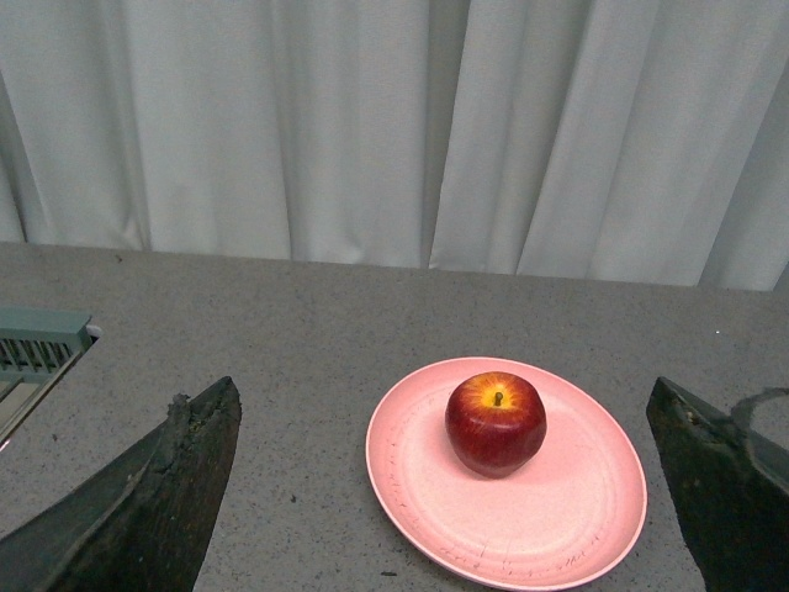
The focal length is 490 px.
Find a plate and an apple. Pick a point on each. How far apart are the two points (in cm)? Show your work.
Plate: at (549, 527), depth ~ 37.2 cm
Apple: at (494, 418), depth ~ 37.3 cm
Gap across the image ~ 9.3 cm
Depth gap = 37.3 - 37.2 = 0.1 cm
Total distance = sqrt(gap across the image**2 + depth gap**2) = sqrt(9.3**2 + 0.1**2) = 9.3 cm
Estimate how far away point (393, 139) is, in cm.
61.2
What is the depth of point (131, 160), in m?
0.659
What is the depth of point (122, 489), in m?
0.067
